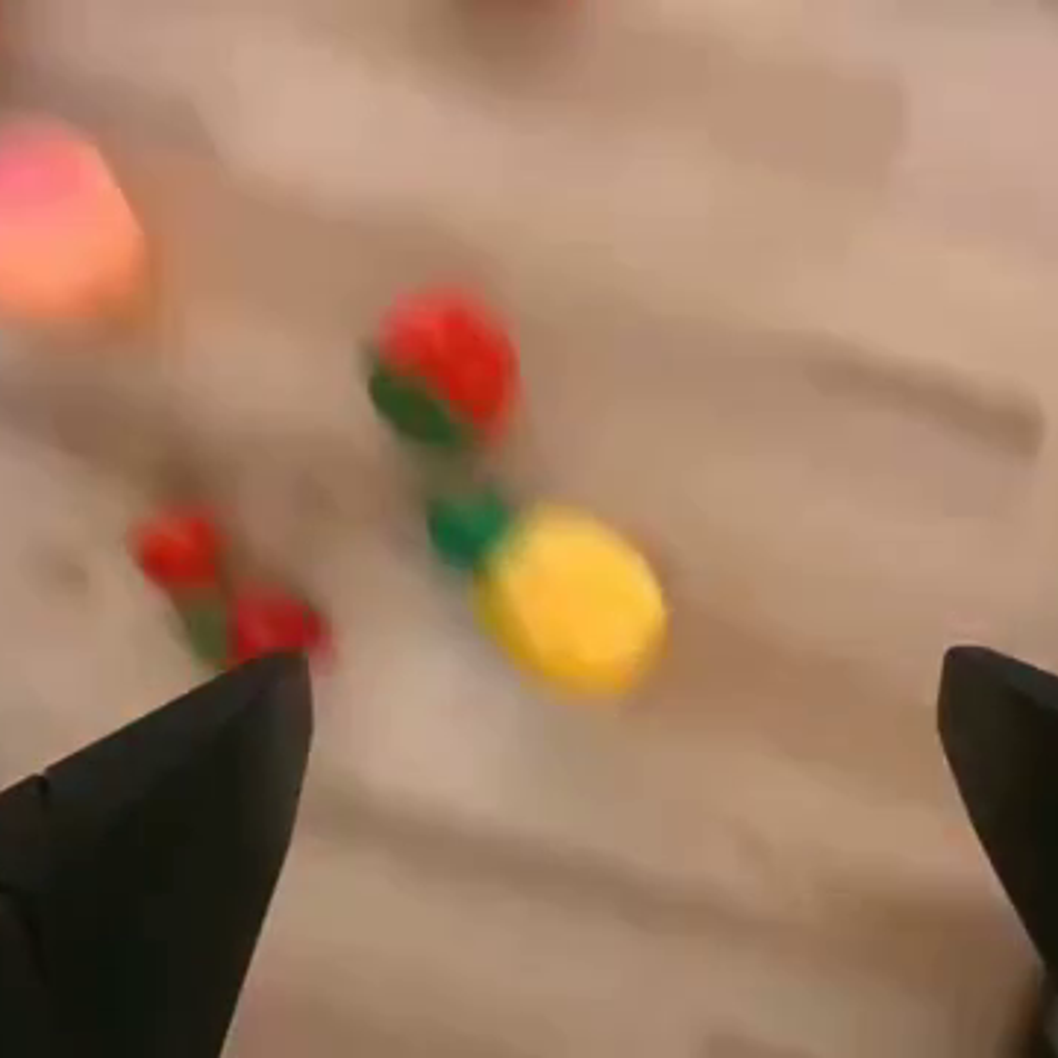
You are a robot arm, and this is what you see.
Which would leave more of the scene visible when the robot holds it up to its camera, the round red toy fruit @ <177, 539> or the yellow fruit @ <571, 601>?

the round red toy fruit

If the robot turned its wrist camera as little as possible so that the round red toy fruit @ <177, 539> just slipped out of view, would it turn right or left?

right

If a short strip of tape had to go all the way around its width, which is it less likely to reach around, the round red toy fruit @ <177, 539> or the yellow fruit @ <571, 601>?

the yellow fruit

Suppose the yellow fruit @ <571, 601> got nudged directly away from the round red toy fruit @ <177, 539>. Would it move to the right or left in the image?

right

